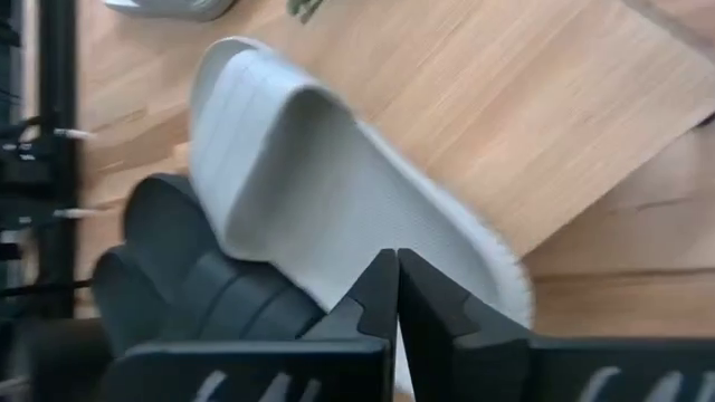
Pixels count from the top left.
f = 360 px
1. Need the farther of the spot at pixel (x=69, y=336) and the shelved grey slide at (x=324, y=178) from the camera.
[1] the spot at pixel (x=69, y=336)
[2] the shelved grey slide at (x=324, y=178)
[1]
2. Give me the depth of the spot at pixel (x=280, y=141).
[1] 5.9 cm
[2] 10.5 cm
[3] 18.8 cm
[3]
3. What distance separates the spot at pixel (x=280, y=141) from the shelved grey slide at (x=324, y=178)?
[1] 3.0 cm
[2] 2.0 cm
[1]
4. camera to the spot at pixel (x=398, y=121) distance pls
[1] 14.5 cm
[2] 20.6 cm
[2]
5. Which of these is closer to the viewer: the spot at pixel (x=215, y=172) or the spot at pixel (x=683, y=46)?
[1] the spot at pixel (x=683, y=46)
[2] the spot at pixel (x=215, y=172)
[1]
